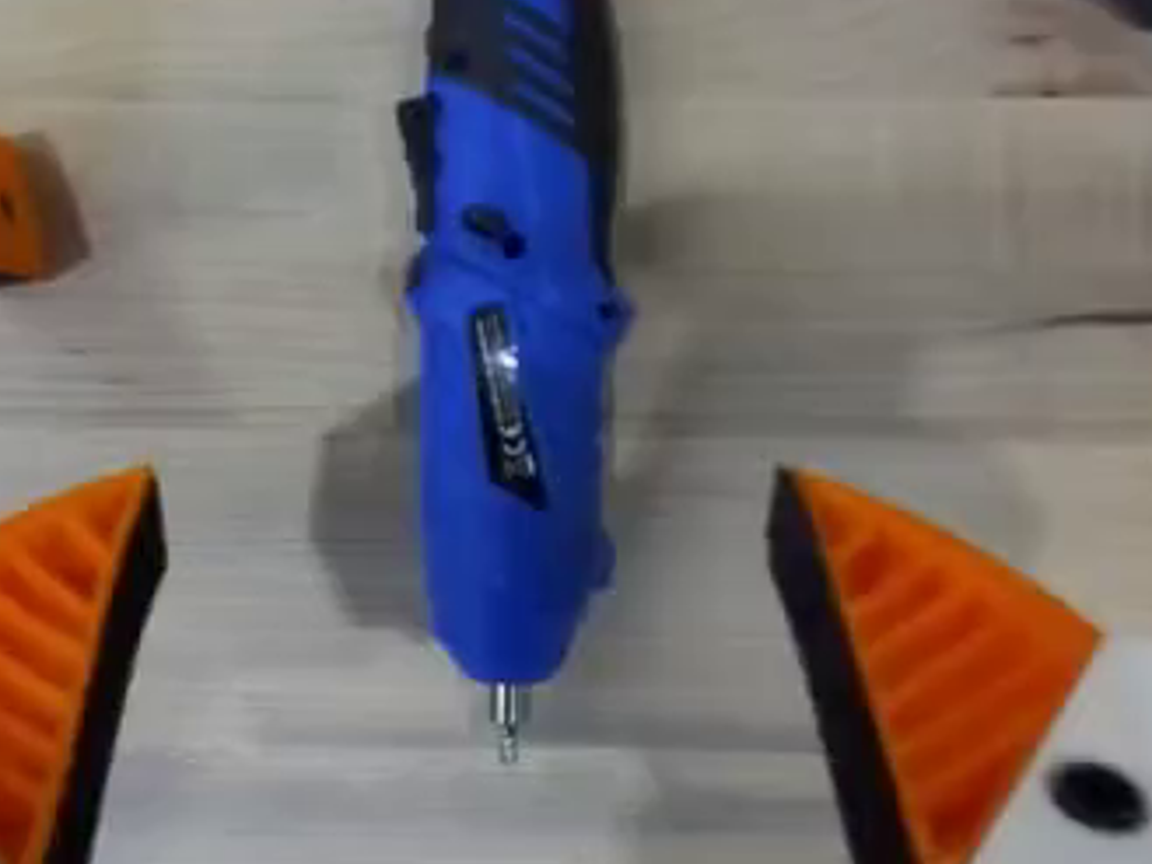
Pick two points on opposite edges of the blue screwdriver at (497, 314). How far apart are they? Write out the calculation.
Physical span ≈ 5.4 cm
Edges: (419, 319), (632, 307)
Span in the image = √((632 - 419)² + (319 - 307)²) = 213 px
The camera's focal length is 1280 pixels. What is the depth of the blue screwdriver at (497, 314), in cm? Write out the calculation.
Depth = focal length · physical span / span in the image = 1280 · 5.4 / 213 = 32.5 cm
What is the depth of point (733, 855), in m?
0.362
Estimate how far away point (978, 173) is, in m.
0.341
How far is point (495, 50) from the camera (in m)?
0.310
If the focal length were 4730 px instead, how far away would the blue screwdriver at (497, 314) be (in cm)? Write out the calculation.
Depth = focal length · physical span / span in the image = 4730 · 5.4 / 213 = 119.9 cm
